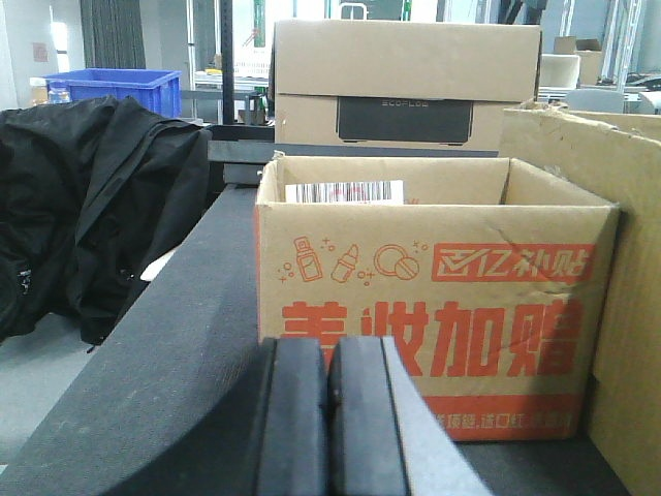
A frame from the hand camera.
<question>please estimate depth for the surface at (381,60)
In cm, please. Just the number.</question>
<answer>88.5</answer>
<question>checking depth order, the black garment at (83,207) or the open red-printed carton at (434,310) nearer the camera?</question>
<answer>open red-printed carton</answer>
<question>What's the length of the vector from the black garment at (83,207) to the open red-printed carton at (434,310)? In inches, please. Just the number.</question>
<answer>37.3</answer>
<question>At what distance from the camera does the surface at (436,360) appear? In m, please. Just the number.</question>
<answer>0.309</answer>
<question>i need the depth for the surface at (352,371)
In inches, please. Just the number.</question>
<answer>3.4</answer>
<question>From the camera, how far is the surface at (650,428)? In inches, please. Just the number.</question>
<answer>10.6</answer>
